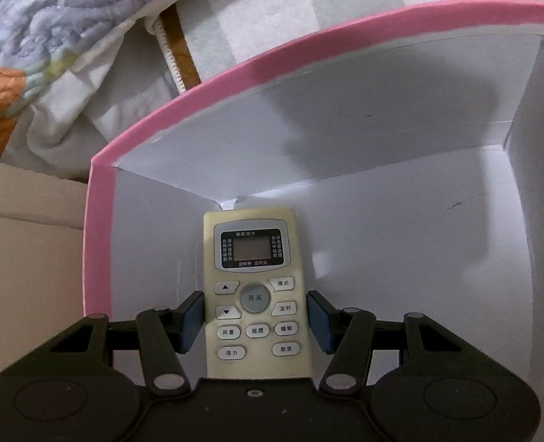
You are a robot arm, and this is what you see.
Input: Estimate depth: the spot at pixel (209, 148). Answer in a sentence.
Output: From the viewpoint of this photo, the spot at pixel (209, 148) is 12.9 centimetres away.
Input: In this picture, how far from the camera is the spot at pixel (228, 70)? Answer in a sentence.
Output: The depth at the spot at pixel (228, 70) is 8.3 centimetres.
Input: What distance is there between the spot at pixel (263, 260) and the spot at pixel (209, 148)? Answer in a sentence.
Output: Measured point to point, the spot at pixel (263, 260) and the spot at pixel (209, 148) are 5.7 centimetres apart.
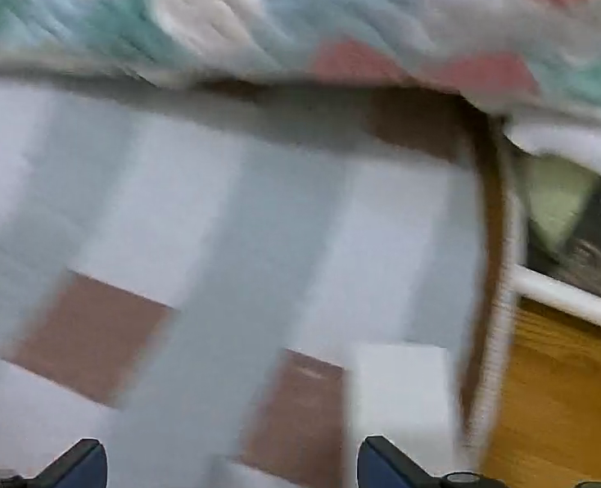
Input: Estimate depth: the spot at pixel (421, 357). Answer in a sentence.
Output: From the viewpoint of this photo, the spot at pixel (421, 357) is 28.6 centimetres away.
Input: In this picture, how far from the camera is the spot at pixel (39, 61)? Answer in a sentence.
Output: The depth at the spot at pixel (39, 61) is 32.6 centimetres.
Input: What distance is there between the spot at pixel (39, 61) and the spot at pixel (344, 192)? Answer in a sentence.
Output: Measured point to point, the spot at pixel (39, 61) and the spot at pixel (344, 192) are 19.3 centimetres apart.
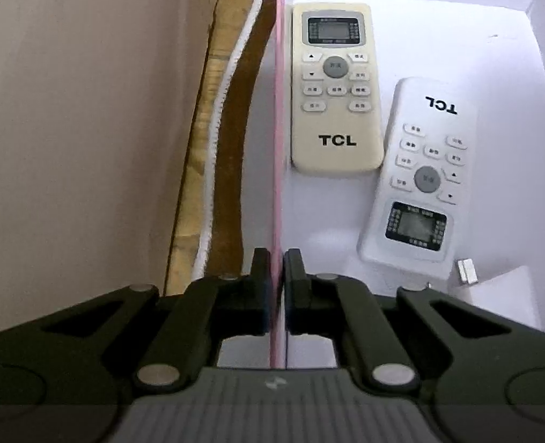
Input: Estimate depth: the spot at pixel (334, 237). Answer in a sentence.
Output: From the viewpoint of this photo, the spot at pixel (334, 237) is 23.5 centimetres away.
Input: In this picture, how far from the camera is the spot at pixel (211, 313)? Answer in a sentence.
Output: The depth at the spot at pixel (211, 313) is 8.8 centimetres.
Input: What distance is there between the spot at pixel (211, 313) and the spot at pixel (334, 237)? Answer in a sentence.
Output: Measured point to point, the spot at pixel (211, 313) and the spot at pixel (334, 237) are 15.6 centimetres apart.
